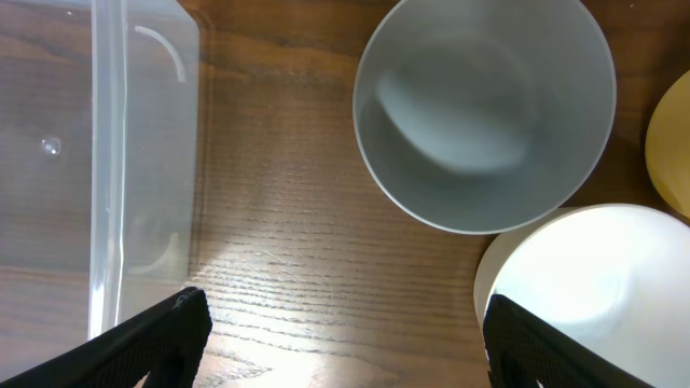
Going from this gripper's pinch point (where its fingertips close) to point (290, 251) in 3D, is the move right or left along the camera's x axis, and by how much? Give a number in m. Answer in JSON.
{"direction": "left", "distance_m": 0.032}

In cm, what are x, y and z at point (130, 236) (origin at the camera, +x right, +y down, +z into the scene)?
(-13.0, 2.7, 21.5)

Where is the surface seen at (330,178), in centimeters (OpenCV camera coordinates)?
(-0.7, -0.9, 21.1)

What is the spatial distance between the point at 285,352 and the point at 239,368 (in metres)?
0.032

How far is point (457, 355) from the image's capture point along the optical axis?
0.227 meters

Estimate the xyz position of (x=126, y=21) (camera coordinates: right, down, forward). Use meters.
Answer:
(-0.122, -0.097, 0.197)

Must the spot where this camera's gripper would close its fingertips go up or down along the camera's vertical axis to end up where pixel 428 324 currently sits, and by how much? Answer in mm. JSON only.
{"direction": "down", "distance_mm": 50}

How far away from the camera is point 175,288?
220 mm

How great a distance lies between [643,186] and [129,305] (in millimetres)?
327

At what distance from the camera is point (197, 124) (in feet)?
0.676

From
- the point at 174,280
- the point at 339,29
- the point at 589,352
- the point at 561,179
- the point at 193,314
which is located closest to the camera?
the point at 589,352

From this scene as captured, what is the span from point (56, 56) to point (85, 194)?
3.19 inches

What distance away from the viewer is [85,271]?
218 millimetres

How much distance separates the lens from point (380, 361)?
0.227 meters

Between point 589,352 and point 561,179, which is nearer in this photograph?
point 589,352

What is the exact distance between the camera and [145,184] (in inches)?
8.28

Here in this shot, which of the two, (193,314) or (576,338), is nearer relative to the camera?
(193,314)

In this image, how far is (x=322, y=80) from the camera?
0.203 metres

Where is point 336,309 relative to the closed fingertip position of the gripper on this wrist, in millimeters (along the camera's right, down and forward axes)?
(-3, 40, 128)

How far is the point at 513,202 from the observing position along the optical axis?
0.183m

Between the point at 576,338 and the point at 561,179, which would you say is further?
the point at 576,338

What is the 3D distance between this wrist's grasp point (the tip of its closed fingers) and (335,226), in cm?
12.1

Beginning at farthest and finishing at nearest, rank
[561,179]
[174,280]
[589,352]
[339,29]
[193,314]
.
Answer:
[174,280] → [339,29] → [561,179] → [193,314] → [589,352]

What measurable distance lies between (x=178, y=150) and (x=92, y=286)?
10.4 centimetres

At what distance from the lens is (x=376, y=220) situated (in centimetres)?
21.4

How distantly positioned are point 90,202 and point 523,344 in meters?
0.239

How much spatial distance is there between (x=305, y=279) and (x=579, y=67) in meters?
0.187
